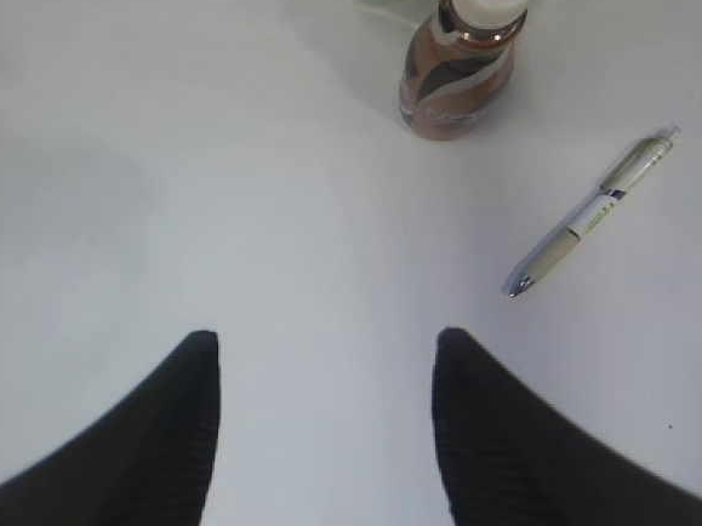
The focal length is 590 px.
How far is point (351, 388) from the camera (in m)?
0.377
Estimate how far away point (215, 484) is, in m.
0.376
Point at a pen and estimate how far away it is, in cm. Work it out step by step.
Position in the image: (638, 161)
Edge pixels: (510, 295), (673, 126)
Size in the image = √((673 − 510)² + (295 − 126)²) = 235 px
Real size ≈ 15.1 cm
Depth = focal length × real size ÷ size in the image = 590 × 15.1 ÷ 235 = 37.9 cm
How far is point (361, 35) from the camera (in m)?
0.404
